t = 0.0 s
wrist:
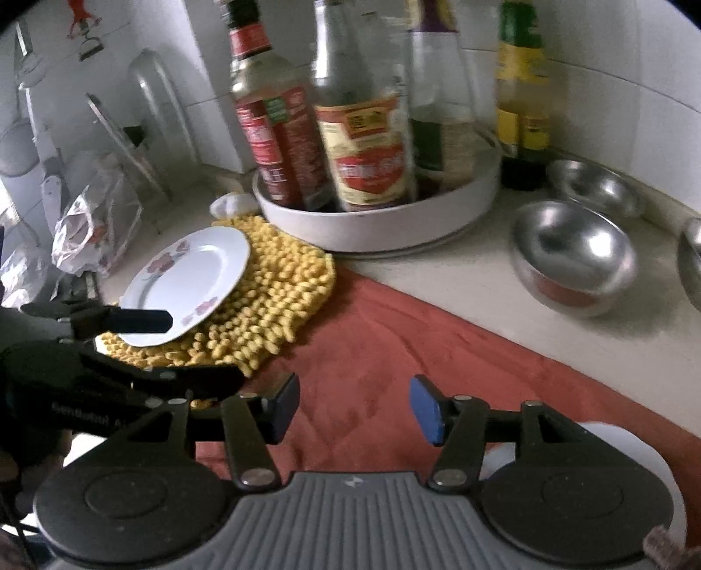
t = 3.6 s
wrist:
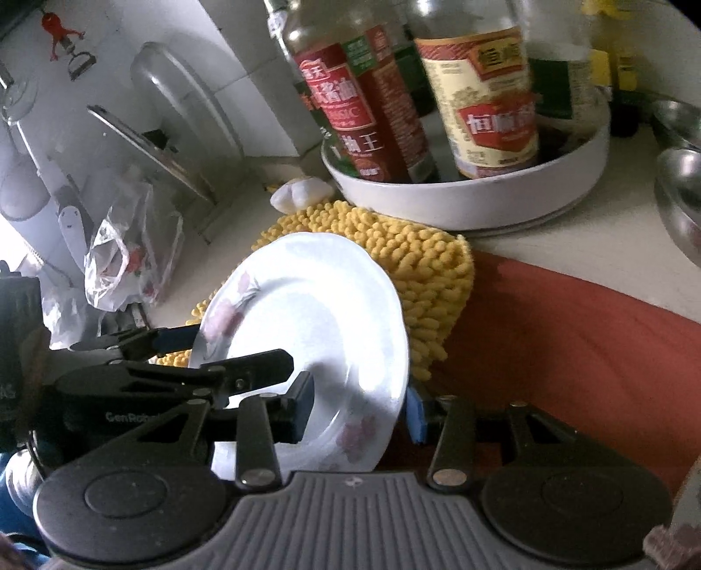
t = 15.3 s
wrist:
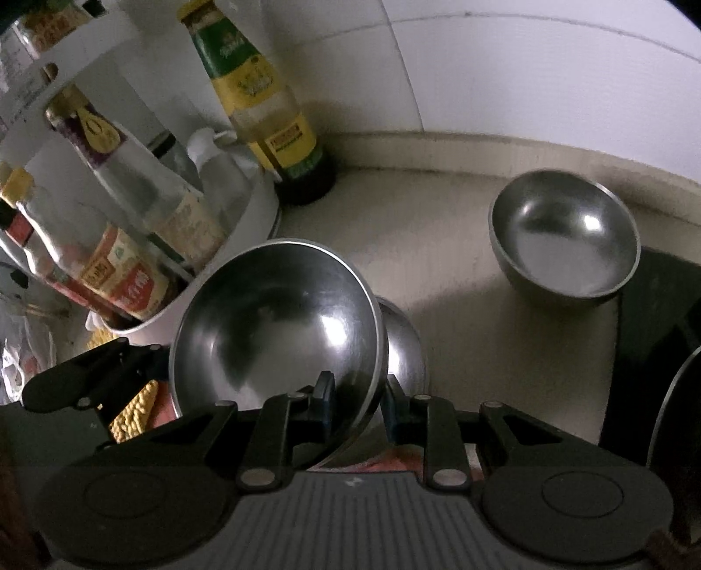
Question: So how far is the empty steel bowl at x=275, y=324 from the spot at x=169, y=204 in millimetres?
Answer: 167mm

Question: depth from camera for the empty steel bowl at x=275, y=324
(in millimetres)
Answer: 171mm

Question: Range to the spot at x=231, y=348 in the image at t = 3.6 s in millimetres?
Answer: 194mm

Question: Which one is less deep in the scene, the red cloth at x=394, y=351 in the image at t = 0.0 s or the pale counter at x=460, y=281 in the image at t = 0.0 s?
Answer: the red cloth

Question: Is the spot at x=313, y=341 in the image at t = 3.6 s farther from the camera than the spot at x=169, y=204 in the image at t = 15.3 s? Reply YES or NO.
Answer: NO

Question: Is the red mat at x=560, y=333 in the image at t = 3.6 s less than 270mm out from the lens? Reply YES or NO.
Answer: YES

